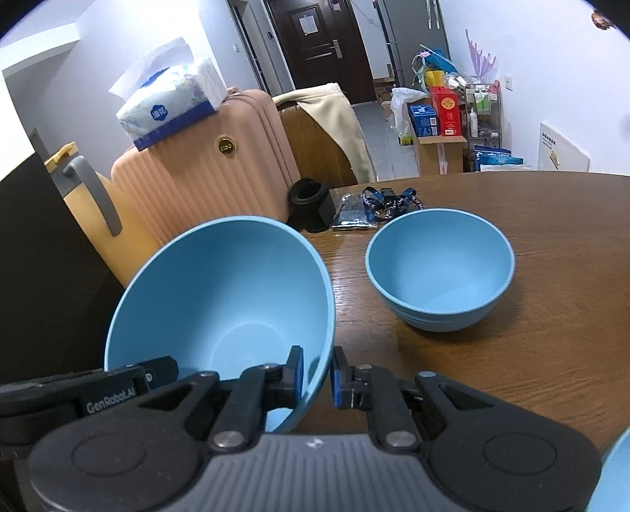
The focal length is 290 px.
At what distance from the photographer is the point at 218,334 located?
20.3 cm

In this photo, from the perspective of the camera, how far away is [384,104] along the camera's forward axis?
3.109 m

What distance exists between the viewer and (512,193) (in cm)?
41.6

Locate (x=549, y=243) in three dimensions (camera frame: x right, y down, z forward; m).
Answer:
(0.336, -0.058, 0.320)

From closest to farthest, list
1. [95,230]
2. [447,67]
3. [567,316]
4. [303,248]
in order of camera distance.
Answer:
[303,248] → [567,316] → [95,230] → [447,67]

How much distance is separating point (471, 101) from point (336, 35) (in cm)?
327.9

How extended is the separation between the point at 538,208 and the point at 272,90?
415.5 centimetres

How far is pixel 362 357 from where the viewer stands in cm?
30.2

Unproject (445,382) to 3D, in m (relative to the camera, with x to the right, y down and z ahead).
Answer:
(0.041, 0.032, 0.084)

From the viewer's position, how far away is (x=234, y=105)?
34.6cm

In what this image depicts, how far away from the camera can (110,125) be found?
2.133 m

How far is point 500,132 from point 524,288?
1927mm

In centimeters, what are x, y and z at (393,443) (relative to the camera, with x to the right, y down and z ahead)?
(1.6, 3.4, 5.5)

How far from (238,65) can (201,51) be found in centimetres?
61.5

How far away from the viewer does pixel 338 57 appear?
351.8 cm

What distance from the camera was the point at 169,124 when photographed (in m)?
0.331

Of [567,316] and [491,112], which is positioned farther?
[491,112]

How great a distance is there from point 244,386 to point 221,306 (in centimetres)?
12.9

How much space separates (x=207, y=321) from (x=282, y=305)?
0.197 feet

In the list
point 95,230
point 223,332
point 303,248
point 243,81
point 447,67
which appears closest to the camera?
point 303,248

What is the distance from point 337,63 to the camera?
3595 millimetres

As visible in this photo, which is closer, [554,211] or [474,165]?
[554,211]

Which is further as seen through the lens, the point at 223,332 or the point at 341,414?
the point at 341,414
